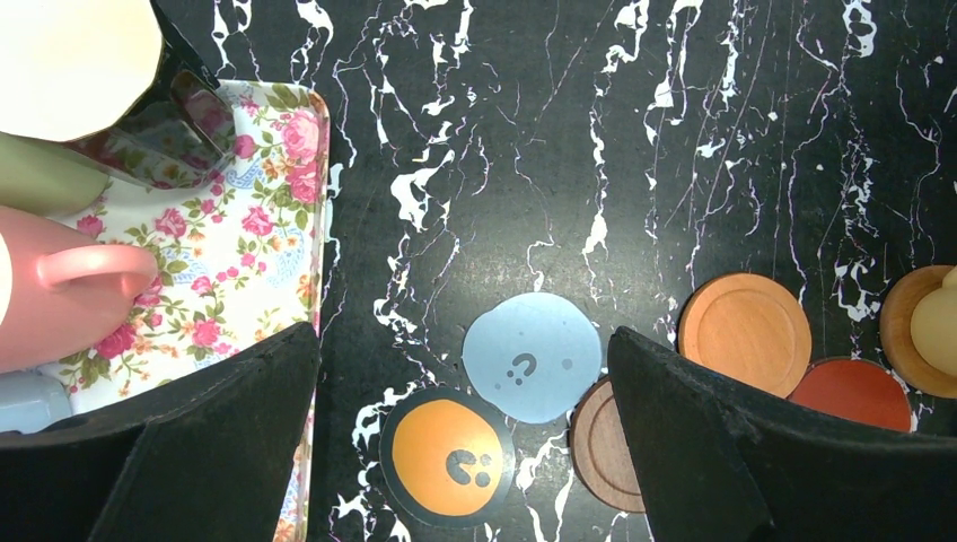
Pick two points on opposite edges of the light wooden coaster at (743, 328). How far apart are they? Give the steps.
Physical size ≈ 8.9 cm
Edges: (688, 302), (809, 352)
Size in the image = sqrt((809 - 688)^2 + (352 - 302)^2) = 131 px
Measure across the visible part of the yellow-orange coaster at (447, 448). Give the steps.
Physical size ≈ 8.4 cm
Edges: (380, 457), (514, 457)
Size in the image = 514 - 380 = 134 px
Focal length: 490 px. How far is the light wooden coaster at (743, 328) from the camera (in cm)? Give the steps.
Depth = focal length * physical size / size in the image = 490 * 8.9 / 131 = 33.3 cm
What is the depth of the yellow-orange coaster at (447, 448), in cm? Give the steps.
Depth = focal length * physical size / size in the image = 490 * 8.4 / 134 = 30.7 cm
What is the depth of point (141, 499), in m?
0.070
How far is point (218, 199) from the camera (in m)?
0.309
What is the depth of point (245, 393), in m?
0.102
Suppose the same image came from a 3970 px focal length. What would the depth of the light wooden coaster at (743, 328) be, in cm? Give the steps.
Depth = focal length * physical size / size in the image = 3970 * 8.9 / 131 = 269.7 cm
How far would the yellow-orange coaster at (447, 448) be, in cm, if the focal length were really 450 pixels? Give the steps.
Depth = focal length * physical size / size in the image = 450 * 8.4 / 134 = 28.2 cm
